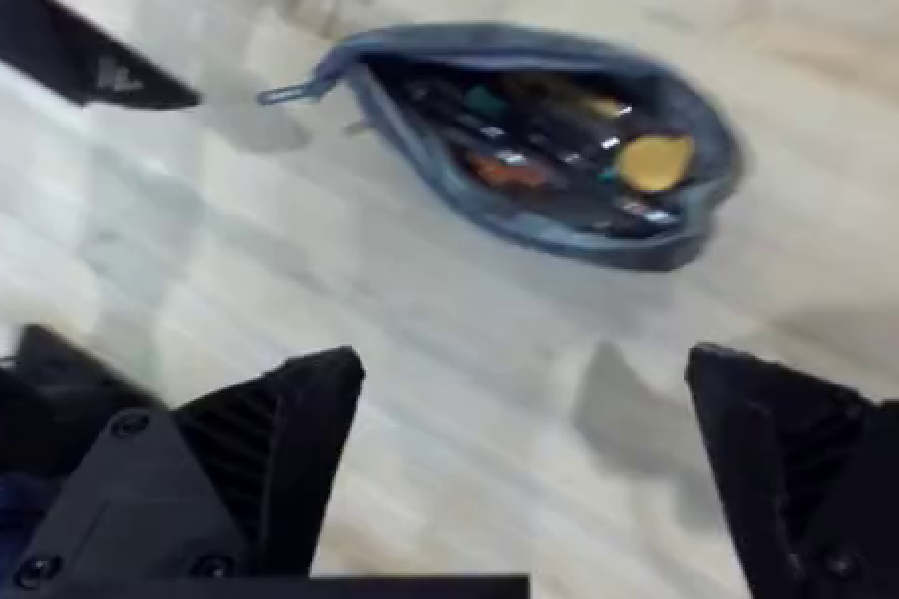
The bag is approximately 0.096 m in width.
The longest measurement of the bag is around 0.234 m.
